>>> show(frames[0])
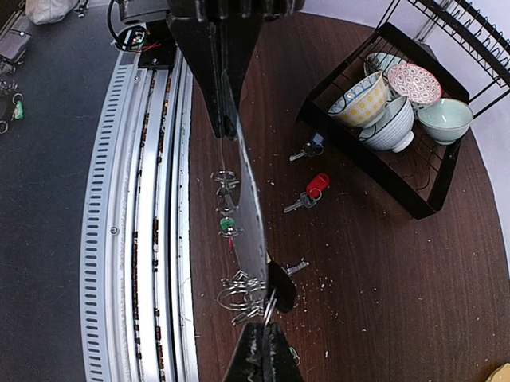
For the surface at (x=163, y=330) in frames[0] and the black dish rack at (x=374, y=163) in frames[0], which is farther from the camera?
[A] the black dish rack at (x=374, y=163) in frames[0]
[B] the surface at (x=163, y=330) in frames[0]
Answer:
[A]
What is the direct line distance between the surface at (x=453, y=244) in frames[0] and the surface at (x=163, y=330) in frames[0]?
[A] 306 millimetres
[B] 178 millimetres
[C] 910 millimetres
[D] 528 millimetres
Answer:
[D]
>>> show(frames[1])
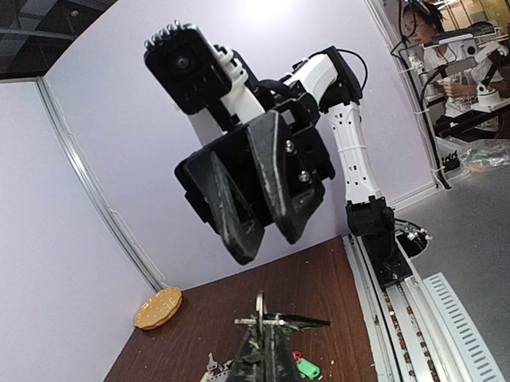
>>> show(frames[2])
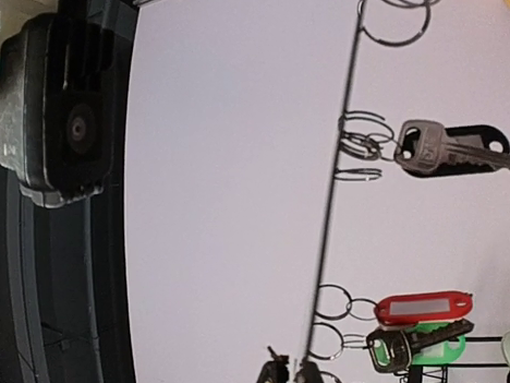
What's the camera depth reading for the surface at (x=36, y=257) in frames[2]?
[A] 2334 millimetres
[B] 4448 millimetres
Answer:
[A]
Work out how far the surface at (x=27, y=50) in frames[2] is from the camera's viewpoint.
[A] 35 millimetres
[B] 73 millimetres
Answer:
[B]
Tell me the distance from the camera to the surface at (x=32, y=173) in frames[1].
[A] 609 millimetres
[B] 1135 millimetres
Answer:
[A]
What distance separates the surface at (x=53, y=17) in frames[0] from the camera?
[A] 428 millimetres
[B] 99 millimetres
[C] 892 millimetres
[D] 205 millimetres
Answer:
[A]
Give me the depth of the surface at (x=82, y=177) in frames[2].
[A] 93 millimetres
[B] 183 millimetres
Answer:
[A]
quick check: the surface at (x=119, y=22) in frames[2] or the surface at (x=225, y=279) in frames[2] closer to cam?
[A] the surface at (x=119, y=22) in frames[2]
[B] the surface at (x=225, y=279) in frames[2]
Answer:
[B]
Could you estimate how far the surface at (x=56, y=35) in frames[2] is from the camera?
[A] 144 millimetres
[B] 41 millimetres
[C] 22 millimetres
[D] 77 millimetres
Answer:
[D]
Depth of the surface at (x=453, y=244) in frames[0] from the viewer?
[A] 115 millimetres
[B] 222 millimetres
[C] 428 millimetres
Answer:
[C]
